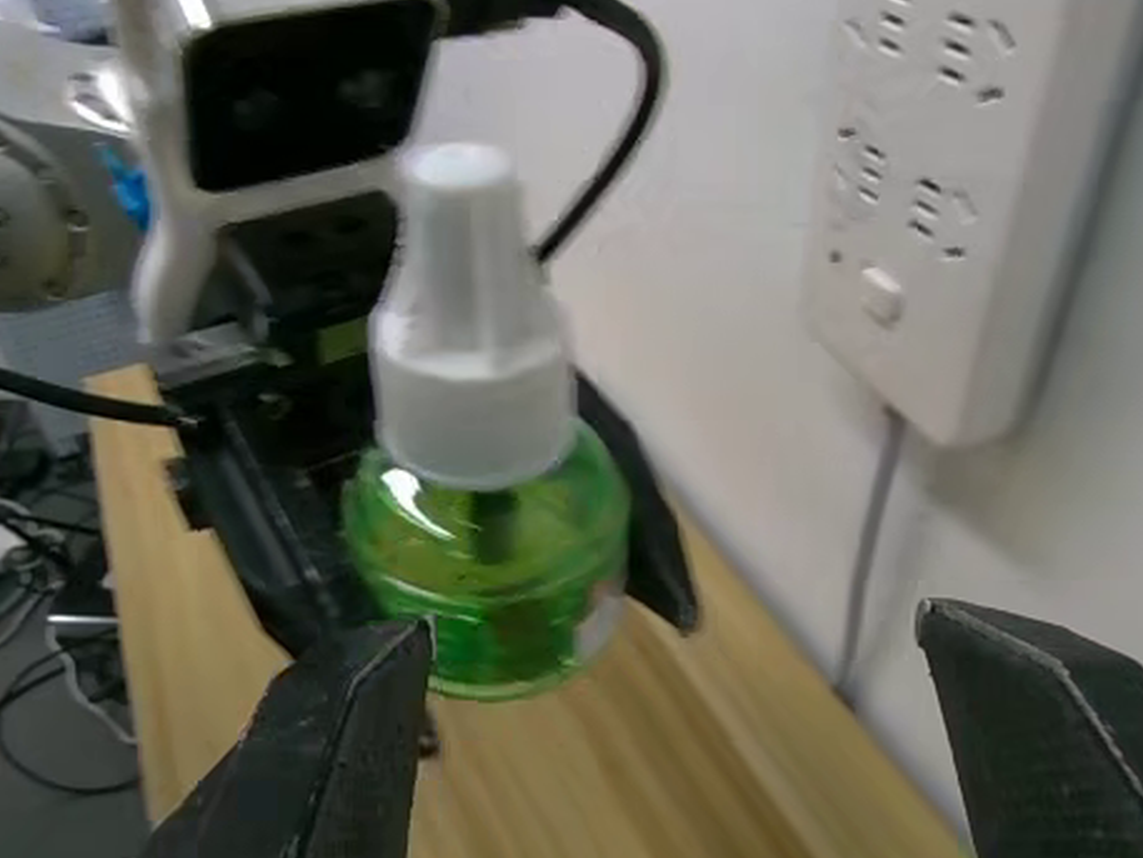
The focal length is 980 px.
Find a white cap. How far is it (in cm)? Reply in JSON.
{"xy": [466, 328], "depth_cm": 11.3}
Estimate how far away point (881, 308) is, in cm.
28.6
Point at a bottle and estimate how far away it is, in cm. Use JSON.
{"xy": [483, 504], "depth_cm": 13.0}
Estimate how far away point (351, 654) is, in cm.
9.1
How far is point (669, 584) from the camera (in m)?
0.16
